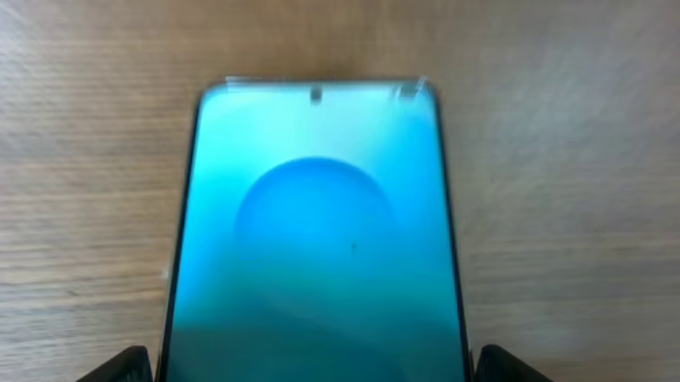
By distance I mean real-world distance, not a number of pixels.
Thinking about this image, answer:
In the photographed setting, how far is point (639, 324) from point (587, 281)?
0.045 metres

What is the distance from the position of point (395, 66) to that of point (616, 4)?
0.257 ft

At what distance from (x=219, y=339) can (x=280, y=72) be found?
0.081 metres

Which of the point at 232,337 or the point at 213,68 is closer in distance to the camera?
the point at 232,337

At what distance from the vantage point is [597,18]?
15.4cm

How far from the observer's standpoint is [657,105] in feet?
0.563

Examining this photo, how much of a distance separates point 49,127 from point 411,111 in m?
0.105

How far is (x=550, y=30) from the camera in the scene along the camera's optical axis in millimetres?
152

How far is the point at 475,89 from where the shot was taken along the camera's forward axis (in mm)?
153

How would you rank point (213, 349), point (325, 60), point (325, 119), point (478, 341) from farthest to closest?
point (478, 341) → point (325, 60) → point (325, 119) → point (213, 349)

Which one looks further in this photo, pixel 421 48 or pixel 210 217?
pixel 421 48

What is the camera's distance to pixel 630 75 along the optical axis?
16.5cm

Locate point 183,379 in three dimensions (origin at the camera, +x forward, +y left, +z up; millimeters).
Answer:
(89, 33, -39)

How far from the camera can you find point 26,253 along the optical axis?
0.449ft

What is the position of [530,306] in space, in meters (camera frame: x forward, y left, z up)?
(0.193, -0.082, -0.050)

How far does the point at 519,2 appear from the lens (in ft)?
0.480

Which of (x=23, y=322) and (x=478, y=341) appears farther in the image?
(x=478, y=341)

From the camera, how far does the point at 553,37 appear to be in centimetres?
15.3

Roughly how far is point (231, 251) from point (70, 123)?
0.071m

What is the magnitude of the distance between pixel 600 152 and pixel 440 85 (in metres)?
0.072

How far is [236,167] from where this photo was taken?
0.106m

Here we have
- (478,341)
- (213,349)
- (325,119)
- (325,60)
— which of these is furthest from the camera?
(478,341)

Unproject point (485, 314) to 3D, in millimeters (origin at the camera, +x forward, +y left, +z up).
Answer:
(188, -61, -52)
